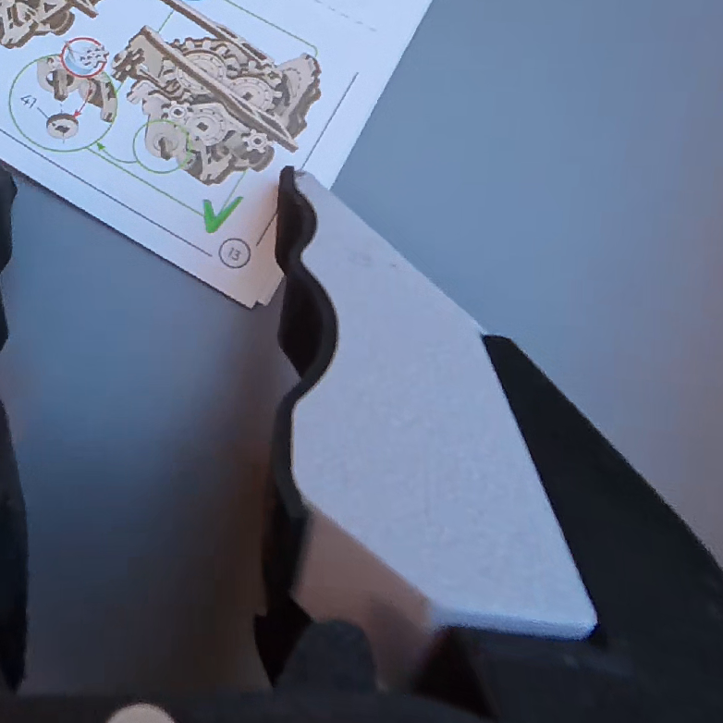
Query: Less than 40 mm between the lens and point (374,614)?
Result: no
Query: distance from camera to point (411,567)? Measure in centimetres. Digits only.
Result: 7.3
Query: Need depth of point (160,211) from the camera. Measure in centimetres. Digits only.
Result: 14.7
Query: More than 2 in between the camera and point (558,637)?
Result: yes
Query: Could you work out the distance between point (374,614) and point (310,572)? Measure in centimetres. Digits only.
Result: 0.7
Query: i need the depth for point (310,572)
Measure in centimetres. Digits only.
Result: 7.8
